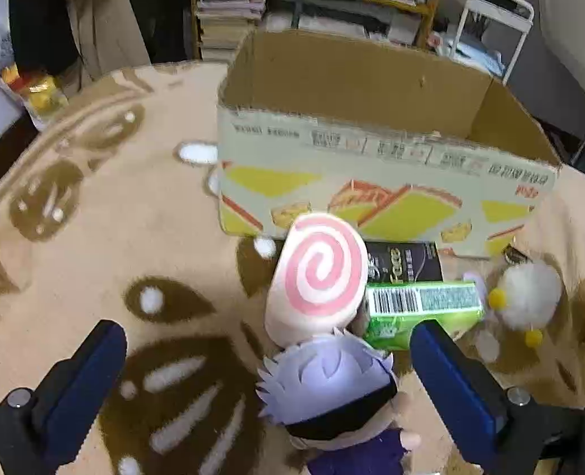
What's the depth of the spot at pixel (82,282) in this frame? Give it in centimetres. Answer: 22.5 cm
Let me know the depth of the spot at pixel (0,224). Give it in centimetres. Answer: 24.6 cm
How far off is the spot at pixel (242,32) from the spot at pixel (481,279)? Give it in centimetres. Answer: 92.2 cm
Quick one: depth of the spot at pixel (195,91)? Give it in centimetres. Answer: 38.8 cm
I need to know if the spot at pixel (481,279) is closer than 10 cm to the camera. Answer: no
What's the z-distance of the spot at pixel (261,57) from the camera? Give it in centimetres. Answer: 28.0 cm
